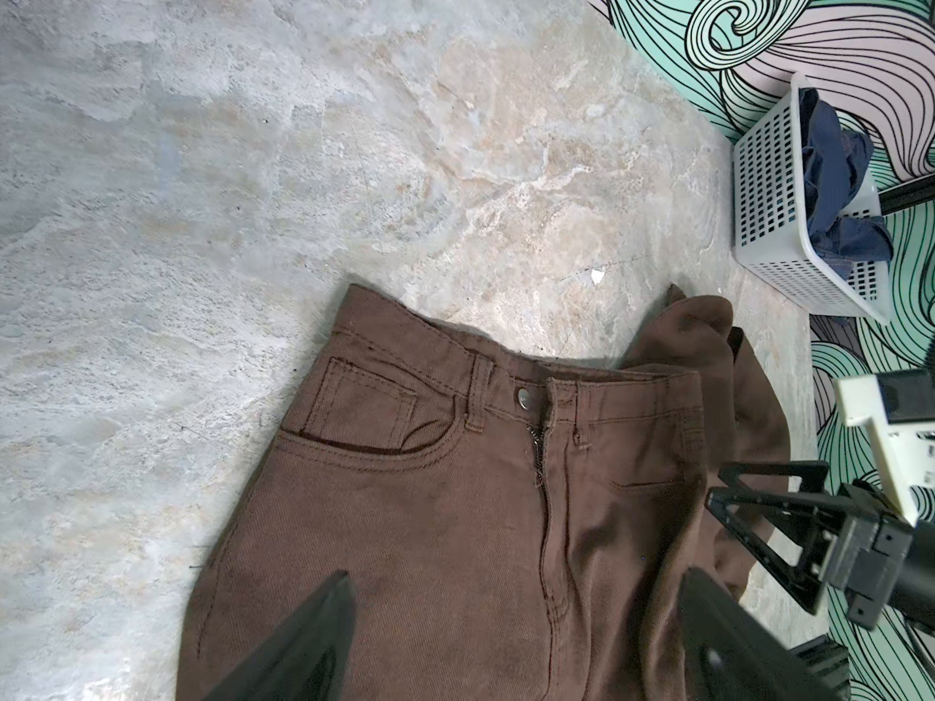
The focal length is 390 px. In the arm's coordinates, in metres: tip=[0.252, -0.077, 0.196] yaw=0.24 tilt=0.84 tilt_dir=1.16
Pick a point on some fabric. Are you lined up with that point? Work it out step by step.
Fabric: pixel (517, 583)
Spot straight below the gripper: (350, 496)
Gap right in the picture ~ 0.111 m
Gap up in the picture ~ -0.063 m
Picture right, in the arm's axes = (cos(yaw), sin(yaw)) = (cos(0.24), sin(0.24)) = (0.971, 0.238)
Picture up, in the arm's axes = (-sin(yaw), cos(yaw)) = (-0.238, 0.971)
Move = gap right * picture right + gap up * picture up = 0.111 * (0.971, 0.238) + (-0.063) * (-0.238, 0.971) = (0.123, -0.035) m
Target = tip + move = (0.252, -0.077) + (0.123, -0.035) = (0.375, -0.112) m
Length of the move = sqrt(0.123**2 + (-0.035)**2) = 0.128 m
Lined up (within 0.02 m)? 0.128 >= 0.02, so no
